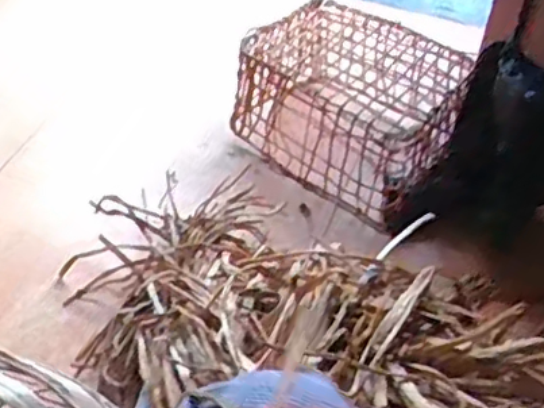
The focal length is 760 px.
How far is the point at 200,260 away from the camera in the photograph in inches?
42.63

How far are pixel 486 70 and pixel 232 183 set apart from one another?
0.450m

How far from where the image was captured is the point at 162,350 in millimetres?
964

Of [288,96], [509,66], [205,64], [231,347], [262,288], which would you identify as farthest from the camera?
[205,64]

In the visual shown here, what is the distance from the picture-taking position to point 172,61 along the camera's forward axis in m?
1.612

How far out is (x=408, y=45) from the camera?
4.558ft

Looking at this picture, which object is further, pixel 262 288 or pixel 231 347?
pixel 262 288

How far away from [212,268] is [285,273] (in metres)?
0.117

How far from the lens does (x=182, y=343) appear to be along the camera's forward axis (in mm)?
960

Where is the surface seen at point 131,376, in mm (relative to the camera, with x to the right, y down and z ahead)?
(-188, 230, 1021)

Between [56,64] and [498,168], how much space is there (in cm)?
93.1

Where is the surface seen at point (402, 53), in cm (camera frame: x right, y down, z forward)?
(24.3, -28.0, 139.4)

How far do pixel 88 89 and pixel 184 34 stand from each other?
263 mm

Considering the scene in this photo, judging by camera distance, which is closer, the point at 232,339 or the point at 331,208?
the point at 232,339

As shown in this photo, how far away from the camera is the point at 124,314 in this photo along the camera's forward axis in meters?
1.063

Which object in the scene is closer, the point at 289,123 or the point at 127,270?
the point at 127,270

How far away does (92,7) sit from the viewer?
165.3 centimetres

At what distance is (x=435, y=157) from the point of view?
1359 mm

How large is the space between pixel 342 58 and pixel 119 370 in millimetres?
714

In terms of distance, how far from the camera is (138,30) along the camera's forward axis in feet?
5.543

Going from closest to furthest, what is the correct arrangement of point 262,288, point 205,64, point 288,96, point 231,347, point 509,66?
1. point 231,347
2. point 262,288
3. point 509,66
4. point 288,96
5. point 205,64

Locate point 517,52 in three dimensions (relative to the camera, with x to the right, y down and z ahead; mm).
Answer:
(369, -228, 1124)

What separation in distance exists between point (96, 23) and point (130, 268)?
2.250ft
